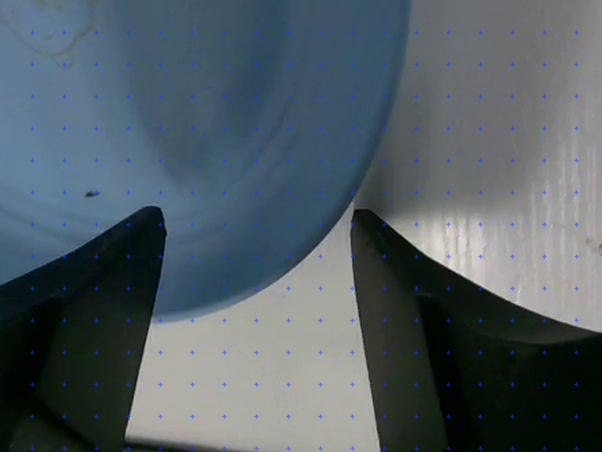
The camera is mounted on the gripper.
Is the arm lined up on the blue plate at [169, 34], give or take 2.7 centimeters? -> Nope
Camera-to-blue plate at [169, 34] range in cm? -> 14.1 centimeters
